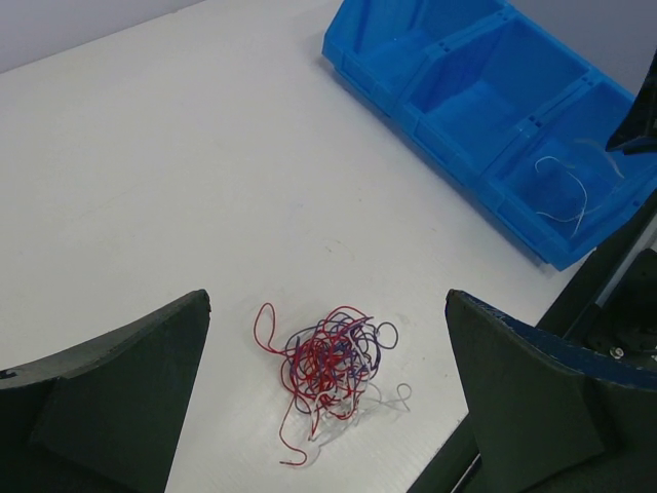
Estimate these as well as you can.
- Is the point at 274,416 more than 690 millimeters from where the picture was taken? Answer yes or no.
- No.
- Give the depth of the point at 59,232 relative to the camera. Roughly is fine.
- 440 millimeters.
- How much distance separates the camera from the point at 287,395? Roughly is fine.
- 401 millimeters.
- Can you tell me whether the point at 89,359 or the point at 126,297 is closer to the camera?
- The point at 89,359.
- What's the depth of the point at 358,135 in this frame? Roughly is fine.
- 573 millimeters.
